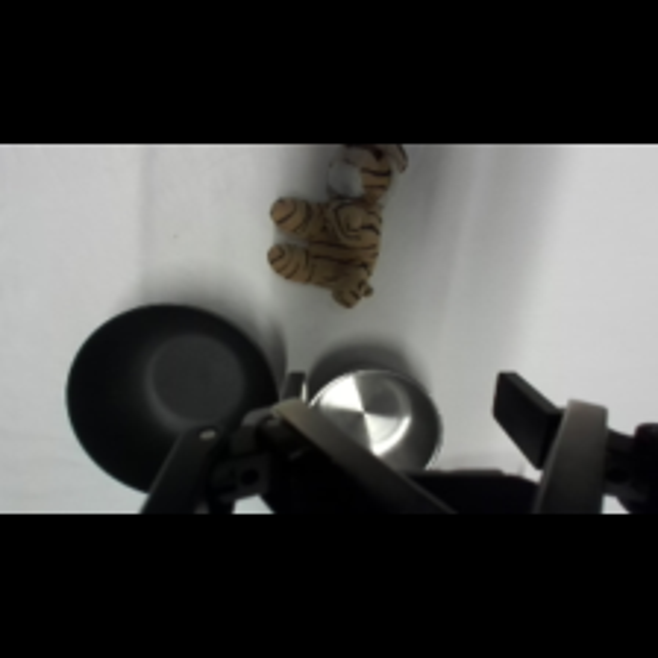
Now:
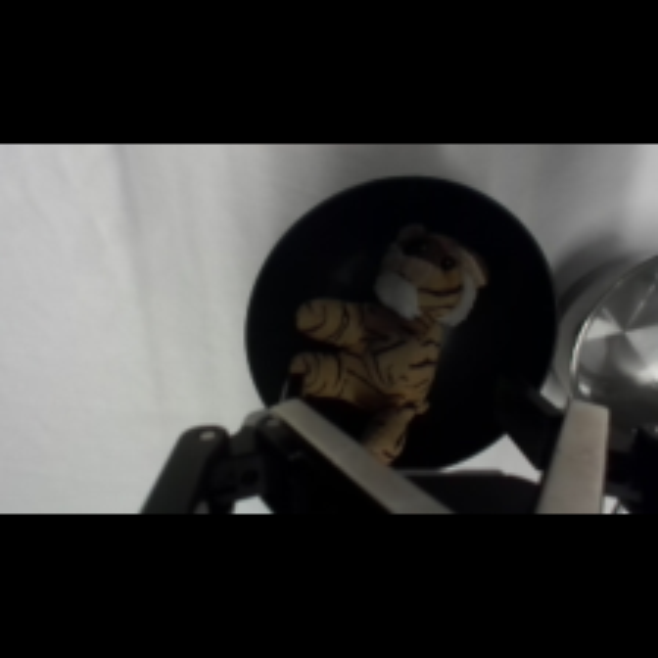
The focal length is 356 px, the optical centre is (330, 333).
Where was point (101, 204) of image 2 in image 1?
out of view
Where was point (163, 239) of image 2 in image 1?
[33, 301]
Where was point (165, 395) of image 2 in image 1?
[20, 416]
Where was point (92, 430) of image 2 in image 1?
out of view
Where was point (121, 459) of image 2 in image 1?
out of view
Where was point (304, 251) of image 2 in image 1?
[126, 333]
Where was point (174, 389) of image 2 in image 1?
[28, 413]
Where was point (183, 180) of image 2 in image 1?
[54, 263]
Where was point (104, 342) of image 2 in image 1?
out of view
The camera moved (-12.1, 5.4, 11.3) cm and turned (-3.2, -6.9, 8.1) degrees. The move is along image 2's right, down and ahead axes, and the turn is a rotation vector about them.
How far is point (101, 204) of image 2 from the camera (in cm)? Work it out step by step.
In image 1: out of view, so can't triangulate
Depth ~ 24.6 cm
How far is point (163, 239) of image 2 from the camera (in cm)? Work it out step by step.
In image 1: (33, 301)
Lens distortion: small
With the camera's turn undone = (33, 301) rotated by (3.2, 6.9, -8.1) degrees = (96, 320)
Parallax in y = 320 - 239 = 81 px
Pixels from centre = 320 - 333 = -13 px
Depth = (focal length * move down - pixels from centre * move ahead) / parallax = (356 * 5.4 - (-13) * 11.3) / 81 = (1922.4 - (-146.9)) / 81 = 2069.3 / 81 = 25.5 cm
